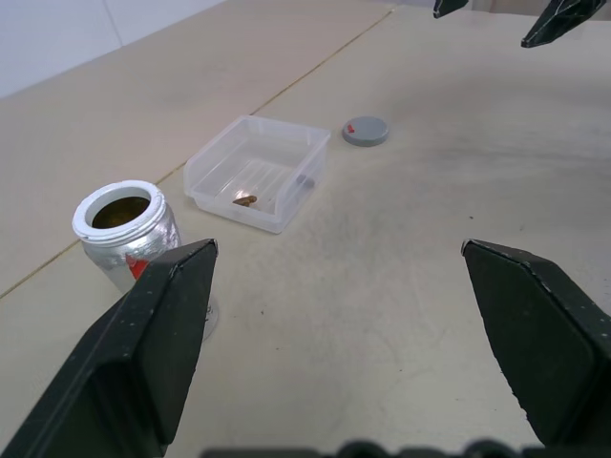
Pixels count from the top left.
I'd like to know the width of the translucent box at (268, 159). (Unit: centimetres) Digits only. 11.4
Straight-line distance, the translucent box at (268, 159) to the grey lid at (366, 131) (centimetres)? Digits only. 11.0
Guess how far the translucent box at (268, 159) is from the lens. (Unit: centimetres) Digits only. 37.7
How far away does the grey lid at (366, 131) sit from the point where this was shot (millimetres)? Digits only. 400
